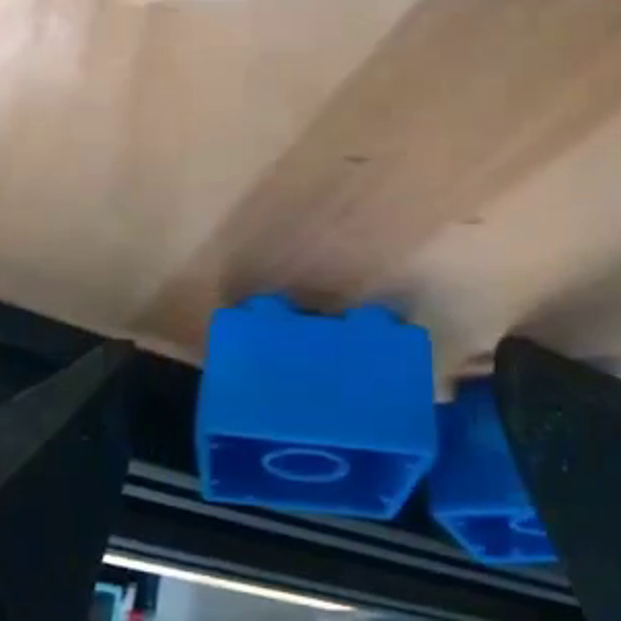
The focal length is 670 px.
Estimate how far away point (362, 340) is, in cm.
10.1
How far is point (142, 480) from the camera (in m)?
0.120
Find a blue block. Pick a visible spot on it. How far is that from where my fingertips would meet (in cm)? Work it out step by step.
Where the fingertips would meet: pixel (309, 373), depth ≈ 11.0 cm
Blue block: pixel (317, 443), depth ≈ 9.2 cm
Forward = object depth - fingertip depth = 9.2 - 11.0 = -1.8 cm
Right of the fingertips ≈ 0.0 cm
Down from the fingertips ≈ 0.7 cm
Distance = √(forward² + right² + down²) = √((-1.8)² + 0.0² + 0.7²) = 1.9 cm
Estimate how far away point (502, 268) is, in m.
0.093
